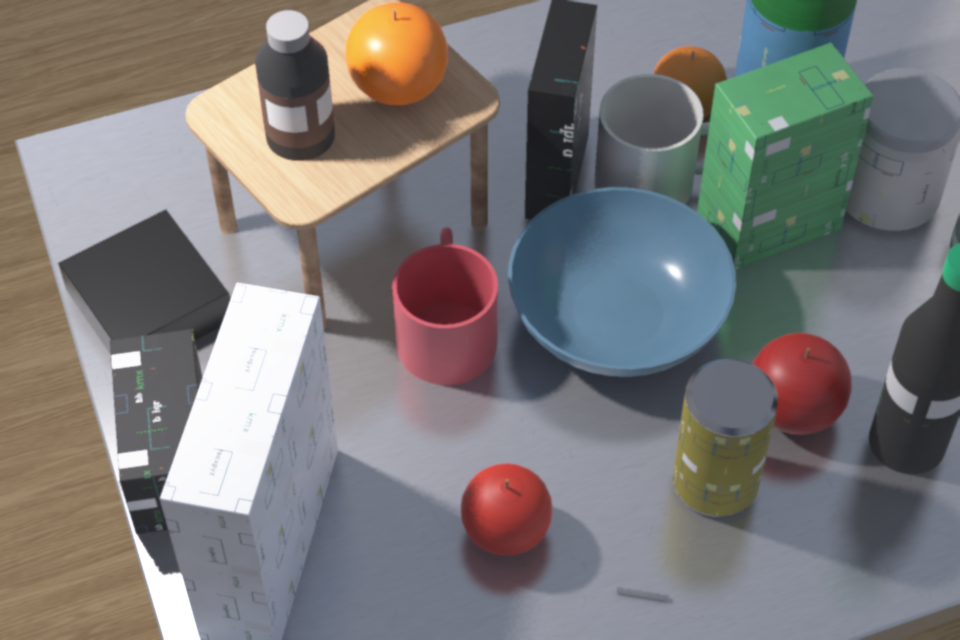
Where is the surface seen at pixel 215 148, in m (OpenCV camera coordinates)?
(-0.202, -0.131, 1.436)

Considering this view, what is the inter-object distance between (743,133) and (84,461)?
1156 mm

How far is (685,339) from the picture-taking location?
1.496 meters

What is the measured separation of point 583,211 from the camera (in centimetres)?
154.2

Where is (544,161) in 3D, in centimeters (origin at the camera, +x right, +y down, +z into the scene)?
(5.2, -12.8, 152.0)

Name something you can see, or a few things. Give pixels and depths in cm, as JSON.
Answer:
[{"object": "box", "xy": [559, 104], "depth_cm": 146.2}]

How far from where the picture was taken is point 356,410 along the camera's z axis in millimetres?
1474

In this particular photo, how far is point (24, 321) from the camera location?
2.434m

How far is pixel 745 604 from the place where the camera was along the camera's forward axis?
1.375m

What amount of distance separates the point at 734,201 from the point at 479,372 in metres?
0.245

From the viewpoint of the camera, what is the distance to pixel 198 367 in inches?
56.61

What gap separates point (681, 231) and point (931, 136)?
0.212 meters

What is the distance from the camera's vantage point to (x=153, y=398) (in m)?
1.388

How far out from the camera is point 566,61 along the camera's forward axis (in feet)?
4.831

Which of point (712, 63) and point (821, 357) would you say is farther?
point (712, 63)

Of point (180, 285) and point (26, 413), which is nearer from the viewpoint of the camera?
point (180, 285)

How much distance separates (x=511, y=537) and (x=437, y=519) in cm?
8.2

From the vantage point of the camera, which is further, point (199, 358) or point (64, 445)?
point (64, 445)
